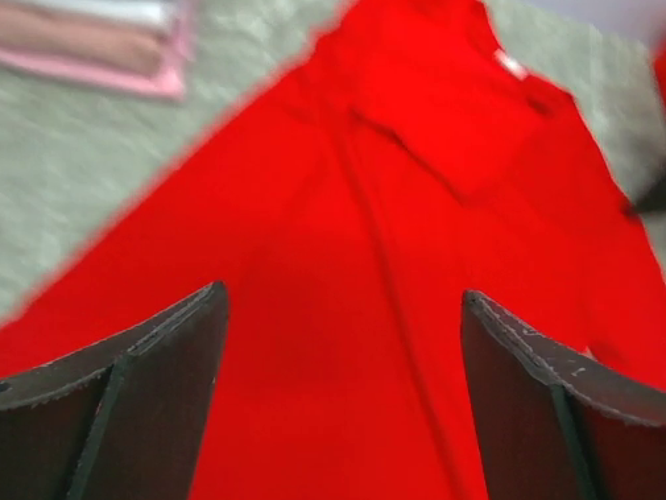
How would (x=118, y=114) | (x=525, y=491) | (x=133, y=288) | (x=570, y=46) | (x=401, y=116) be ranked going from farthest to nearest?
(x=570, y=46) → (x=401, y=116) → (x=118, y=114) → (x=133, y=288) → (x=525, y=491)

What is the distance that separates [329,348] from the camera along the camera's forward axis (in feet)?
1.261

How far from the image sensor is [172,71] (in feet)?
1.296

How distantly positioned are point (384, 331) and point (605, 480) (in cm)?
34.6

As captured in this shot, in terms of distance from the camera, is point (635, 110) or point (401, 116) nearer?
point (401, 116)

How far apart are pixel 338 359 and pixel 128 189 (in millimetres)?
195

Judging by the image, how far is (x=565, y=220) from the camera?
51.5 cm

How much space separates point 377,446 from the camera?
0.372 metres

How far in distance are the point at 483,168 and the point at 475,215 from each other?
0.177 ft

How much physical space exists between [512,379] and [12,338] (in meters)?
0.318

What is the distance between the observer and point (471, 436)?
15.75 inches

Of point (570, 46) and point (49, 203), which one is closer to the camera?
point (49, 203)

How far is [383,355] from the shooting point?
1.301ft

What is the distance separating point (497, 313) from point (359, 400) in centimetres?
27.6

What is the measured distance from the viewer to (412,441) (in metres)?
0.381

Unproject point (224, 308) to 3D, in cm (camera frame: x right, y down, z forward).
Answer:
(-3.1, 1.7, 15.1)

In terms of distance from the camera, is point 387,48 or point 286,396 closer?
point 286,396

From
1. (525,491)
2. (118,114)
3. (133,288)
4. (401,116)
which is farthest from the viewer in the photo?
(401,116)

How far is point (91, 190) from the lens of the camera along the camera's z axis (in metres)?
0.366

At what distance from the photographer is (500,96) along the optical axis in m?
0.540

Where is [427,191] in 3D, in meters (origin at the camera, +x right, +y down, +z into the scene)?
(0.086, -0.052, 0.462)

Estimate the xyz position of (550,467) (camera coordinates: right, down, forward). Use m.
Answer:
(0.033, 0.033, 0.077)

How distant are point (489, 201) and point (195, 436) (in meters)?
0.414
